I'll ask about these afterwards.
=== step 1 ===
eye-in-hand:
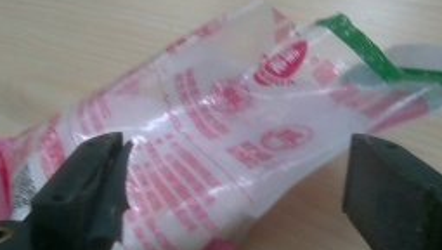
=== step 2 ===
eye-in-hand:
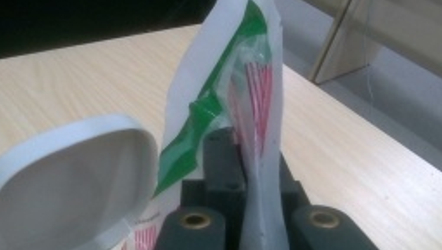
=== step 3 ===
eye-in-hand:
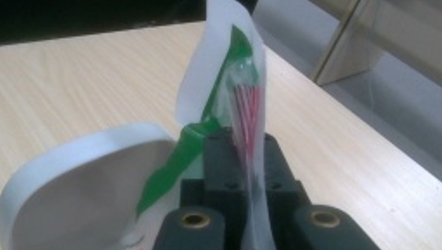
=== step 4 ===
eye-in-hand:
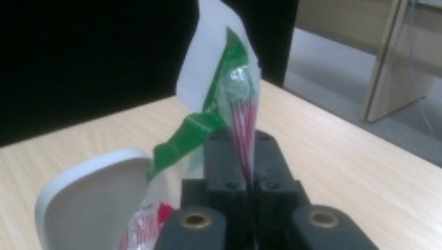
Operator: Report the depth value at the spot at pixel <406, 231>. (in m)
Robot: 0.410m.
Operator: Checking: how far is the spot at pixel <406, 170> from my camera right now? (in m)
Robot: 0.503m.
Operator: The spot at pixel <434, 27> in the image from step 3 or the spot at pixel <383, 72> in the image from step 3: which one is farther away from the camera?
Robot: The spot at pixel <383, 72> in the image from step 3.
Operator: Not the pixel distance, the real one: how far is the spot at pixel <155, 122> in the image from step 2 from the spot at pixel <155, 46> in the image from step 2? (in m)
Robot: 0.174m.
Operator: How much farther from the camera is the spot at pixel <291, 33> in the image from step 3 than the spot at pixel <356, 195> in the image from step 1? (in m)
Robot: 2.036m.
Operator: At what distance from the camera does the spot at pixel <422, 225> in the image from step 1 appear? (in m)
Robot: 0.072m.
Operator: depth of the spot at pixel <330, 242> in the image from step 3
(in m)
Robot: 0.064m.
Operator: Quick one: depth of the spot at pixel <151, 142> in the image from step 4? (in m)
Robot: 0.521m.
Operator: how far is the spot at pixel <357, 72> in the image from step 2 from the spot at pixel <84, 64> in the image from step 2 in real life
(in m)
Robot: 1.870m.
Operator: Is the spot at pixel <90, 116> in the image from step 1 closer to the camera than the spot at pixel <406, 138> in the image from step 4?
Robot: Yep.
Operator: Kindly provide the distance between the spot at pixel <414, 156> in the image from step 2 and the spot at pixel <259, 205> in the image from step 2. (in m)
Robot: 0.485m.
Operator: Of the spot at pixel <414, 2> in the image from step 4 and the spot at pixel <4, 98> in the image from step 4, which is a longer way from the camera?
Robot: The spot at pixel <414, 2> in the image from step 4.
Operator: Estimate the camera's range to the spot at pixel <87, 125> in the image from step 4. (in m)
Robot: 0.551m.
